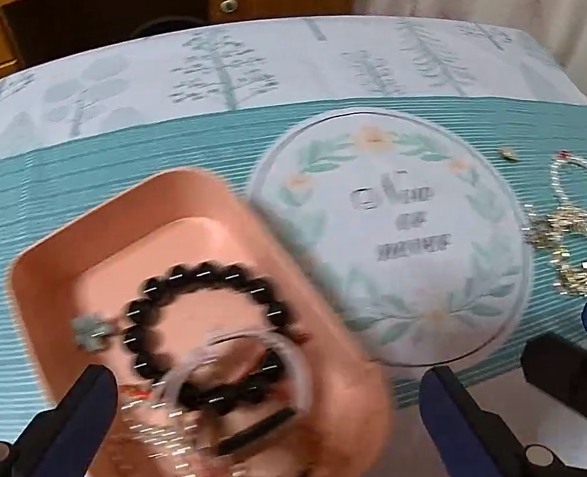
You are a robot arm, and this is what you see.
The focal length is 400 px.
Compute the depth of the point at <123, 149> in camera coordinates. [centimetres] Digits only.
27.2
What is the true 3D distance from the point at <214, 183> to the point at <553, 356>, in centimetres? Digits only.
17.4
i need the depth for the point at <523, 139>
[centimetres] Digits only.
31.5
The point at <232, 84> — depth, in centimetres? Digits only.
31.3
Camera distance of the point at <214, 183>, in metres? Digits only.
0.208
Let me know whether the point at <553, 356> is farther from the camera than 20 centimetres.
No
